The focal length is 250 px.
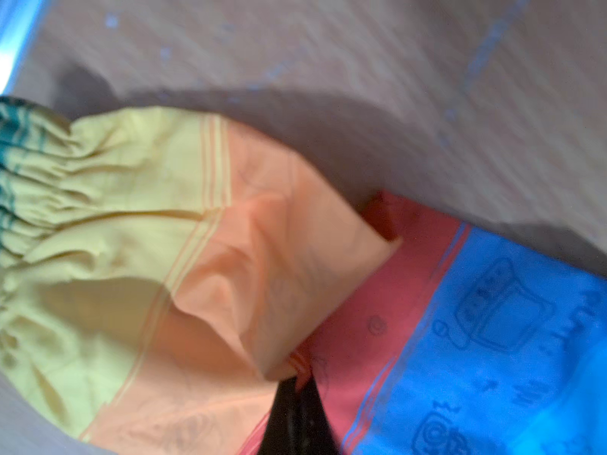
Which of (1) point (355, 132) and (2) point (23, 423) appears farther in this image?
(2) point (23, 423)

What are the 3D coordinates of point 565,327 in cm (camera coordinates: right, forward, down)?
(8.6, 9.1, 3.1)

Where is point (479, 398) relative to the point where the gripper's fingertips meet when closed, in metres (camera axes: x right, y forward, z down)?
(0.069, 0.001, 0.007)

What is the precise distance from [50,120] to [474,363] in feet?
0.527

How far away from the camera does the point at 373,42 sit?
2.96 inches

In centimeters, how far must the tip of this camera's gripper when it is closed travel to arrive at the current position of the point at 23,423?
13.8

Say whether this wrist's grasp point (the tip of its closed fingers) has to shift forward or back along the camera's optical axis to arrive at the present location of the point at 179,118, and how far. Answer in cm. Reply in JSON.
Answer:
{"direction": "back", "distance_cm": 1.9}

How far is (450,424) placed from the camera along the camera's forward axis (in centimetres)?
9.8

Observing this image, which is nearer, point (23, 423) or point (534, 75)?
point (534, 75)

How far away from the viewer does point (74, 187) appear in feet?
0.263

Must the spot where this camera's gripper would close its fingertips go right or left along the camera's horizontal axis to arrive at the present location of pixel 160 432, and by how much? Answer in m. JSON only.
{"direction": "left", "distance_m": 0.051}

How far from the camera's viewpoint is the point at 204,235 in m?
0.084

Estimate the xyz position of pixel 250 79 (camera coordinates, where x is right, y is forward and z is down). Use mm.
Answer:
(-17, 77, -43)

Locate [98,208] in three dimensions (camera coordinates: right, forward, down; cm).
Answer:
(-7.0, 8.1, -0.6)

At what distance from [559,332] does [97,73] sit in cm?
17.1

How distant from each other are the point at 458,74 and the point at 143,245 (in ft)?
0.364

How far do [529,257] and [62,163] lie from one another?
156 mm

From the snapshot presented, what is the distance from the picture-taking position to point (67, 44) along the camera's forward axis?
7.5 centimetres

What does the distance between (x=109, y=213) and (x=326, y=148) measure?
2.97 inches

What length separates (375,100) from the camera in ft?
0.257

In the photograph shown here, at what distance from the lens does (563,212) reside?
8.6 centimetres

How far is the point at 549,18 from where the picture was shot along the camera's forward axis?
74mm

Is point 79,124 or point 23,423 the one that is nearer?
point 79,124

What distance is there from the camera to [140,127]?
3.05 inches
